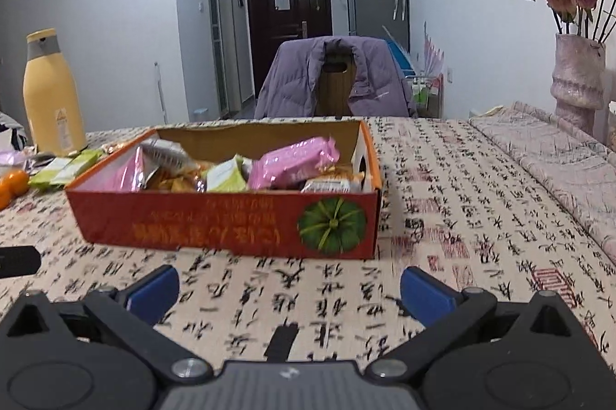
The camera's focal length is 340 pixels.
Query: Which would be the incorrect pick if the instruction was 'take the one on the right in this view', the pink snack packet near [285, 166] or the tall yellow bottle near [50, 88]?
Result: the tall yellow bottle
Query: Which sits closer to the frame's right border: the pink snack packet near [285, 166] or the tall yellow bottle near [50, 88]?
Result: the pink snack packet
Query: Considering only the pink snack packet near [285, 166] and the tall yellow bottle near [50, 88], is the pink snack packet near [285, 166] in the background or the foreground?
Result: the foreground
